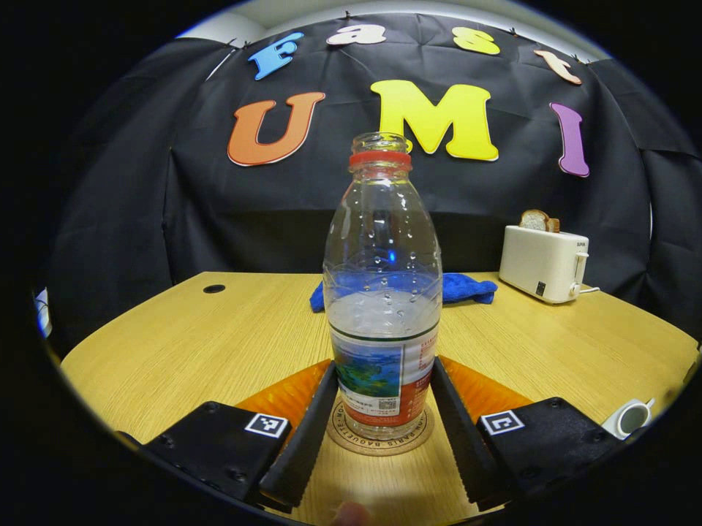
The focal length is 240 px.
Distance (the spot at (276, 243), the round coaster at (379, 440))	52 cm
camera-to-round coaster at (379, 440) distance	12 cm
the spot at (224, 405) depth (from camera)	7 cm
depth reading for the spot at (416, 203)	9 cm
